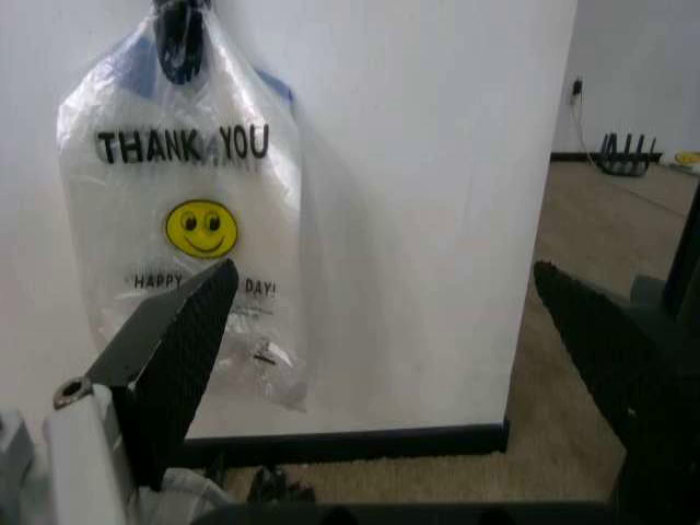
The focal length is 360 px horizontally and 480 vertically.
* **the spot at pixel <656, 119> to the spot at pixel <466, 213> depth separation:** 2.01 m
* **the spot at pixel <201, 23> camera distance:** 0.41 m
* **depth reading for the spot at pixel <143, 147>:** 0.46 m
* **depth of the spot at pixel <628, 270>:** 1.35 m
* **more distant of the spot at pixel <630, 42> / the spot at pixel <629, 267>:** the spot at pixel <630, 42>
